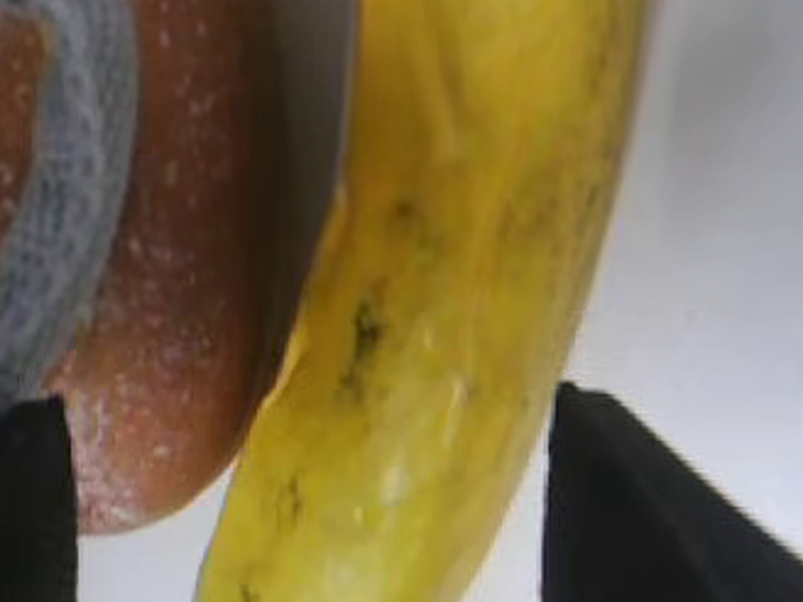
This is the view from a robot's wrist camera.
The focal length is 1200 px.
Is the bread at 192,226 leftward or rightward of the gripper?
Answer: Left.
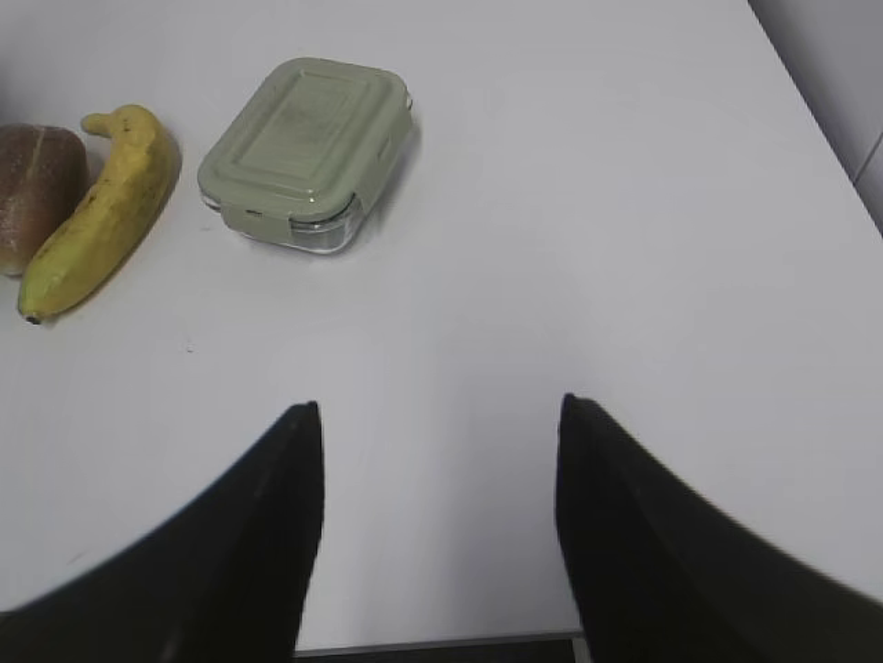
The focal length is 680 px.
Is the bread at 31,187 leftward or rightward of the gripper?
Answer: Left.
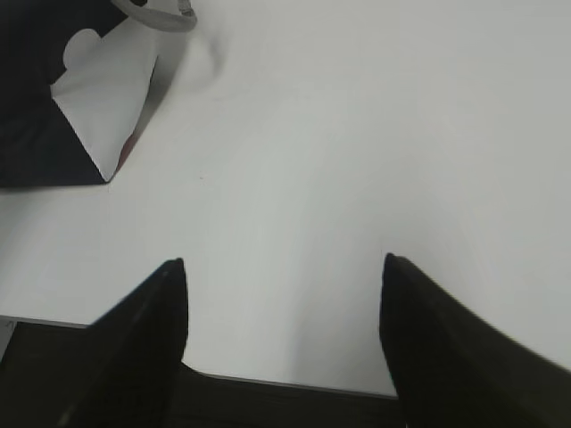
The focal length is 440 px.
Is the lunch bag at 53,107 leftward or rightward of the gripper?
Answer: Left.
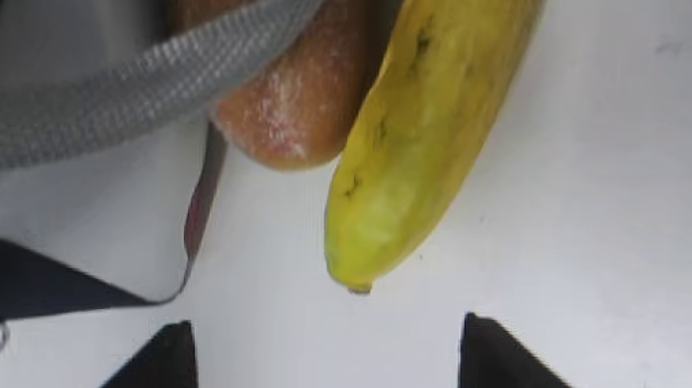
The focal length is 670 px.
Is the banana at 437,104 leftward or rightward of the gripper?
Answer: Right.
